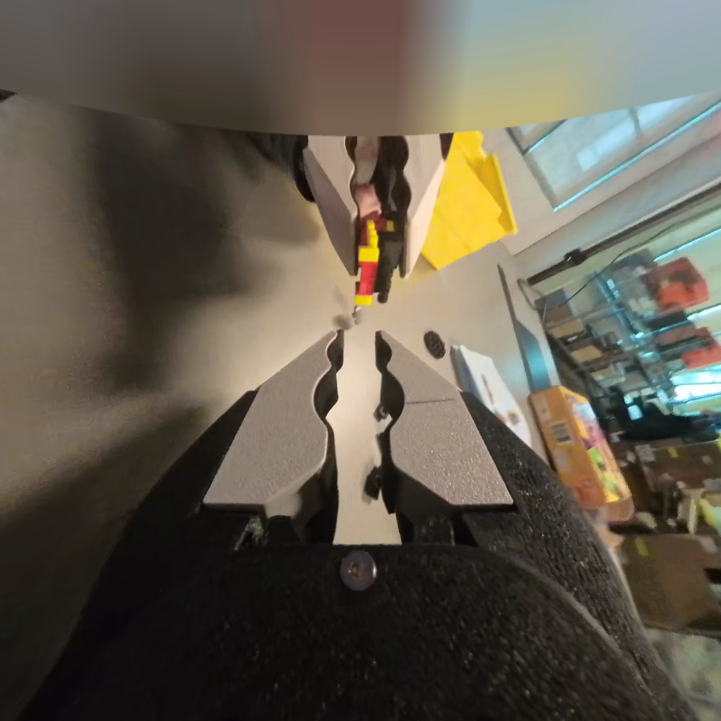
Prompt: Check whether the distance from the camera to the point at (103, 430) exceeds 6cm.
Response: Yes.

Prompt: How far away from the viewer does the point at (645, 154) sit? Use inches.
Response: 100in from the camera.

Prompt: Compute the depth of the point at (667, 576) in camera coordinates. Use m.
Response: About 1.87m from the camera.

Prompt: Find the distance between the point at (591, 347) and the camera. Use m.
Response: Close to 3.70m.

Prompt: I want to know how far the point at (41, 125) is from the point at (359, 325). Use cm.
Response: They're about 21cm apart.

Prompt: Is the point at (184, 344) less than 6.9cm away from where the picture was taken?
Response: No.

